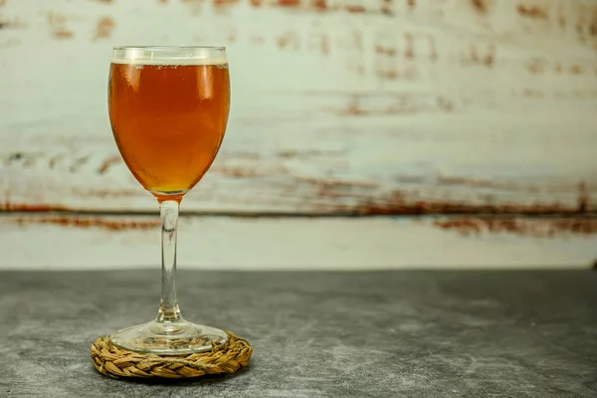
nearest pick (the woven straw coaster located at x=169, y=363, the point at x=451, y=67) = the woven straw coaster located at x=169, y=363
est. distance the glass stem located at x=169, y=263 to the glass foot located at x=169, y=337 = 43 mm
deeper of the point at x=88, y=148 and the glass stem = the point at x=88, y=148
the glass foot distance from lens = 854 mm
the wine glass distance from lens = 845 mm
